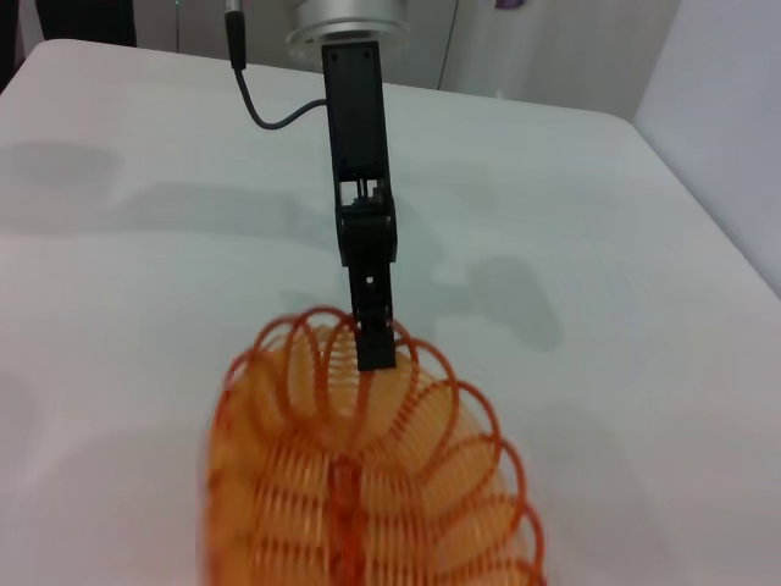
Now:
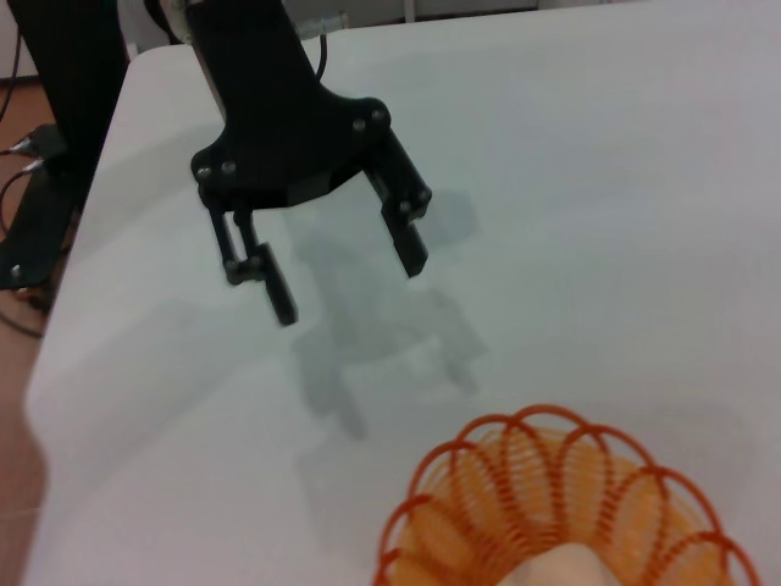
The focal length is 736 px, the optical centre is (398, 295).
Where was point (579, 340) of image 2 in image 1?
[418, 307]
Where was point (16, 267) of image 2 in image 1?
out of view
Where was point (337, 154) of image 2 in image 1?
moved
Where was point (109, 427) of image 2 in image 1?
out of view
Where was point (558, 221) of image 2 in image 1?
[415, 223]
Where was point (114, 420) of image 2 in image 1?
out of view
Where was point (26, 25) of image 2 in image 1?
out of view
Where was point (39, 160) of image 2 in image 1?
out of view
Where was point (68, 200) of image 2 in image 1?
out of view
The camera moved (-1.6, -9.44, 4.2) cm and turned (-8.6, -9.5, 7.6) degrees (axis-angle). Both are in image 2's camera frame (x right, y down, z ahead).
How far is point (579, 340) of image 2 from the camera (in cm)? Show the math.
Match in image 1: (418, 307)
Lens distortion: small
With the camera's turn undone = (418, 307) rotated by (8.6, 9.5, -7.6) degrees = (536, 184)
Shift in y = 184 − 340 = -156 px
Pixels from centre = 184 − 295 = -111 px
Depth = (focal length × move down − pixels from centre × move ahead) ÷ shift = (736 × (-9.44) − (-111) × 4.2) ÷ (-156) = (-6947.84 − (-466.2)) ÷ (-156) = -6481.64 ÷ (-156) = 41.5 cm
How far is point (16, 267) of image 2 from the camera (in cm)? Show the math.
Match in image 1: out of view, so can't triangulate
Estimated depth ≈ 143.2 cm
